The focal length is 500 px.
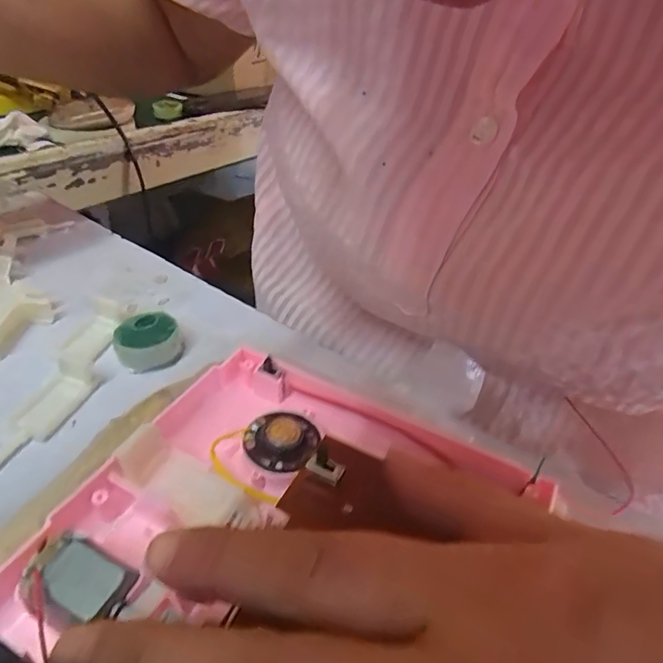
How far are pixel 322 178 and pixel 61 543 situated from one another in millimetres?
183

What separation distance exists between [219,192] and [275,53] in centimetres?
79.8

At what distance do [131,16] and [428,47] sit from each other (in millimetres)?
246

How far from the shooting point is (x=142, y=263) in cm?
33.3

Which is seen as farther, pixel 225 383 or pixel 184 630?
pixel 225 383

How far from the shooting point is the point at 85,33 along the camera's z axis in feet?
1.030

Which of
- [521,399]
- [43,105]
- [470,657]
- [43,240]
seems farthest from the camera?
[43,105]

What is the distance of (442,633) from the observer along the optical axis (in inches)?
3.59

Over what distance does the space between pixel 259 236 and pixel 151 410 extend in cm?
18.5

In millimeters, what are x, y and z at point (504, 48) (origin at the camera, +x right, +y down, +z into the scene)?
(64, -105, 184)

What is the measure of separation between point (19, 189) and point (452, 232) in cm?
37.4

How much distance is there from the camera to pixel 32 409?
22.5cm

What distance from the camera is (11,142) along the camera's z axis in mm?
470

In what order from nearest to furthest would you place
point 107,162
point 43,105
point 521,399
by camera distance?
point 521,399 → point 107,162 → point 43,105

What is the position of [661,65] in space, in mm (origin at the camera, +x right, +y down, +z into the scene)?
(109, -88, 164)

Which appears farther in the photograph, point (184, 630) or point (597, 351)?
point (597, 351)

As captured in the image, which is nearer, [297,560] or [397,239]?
[297,560]

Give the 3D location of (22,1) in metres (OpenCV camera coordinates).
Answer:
(-0.171, -0.183, 0.274)

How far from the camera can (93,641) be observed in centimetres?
10.7

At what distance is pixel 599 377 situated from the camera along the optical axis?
0.217 meters

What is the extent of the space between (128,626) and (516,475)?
133 millimetres

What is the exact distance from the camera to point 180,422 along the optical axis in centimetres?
18.9

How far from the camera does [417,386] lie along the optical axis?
0.720 feet
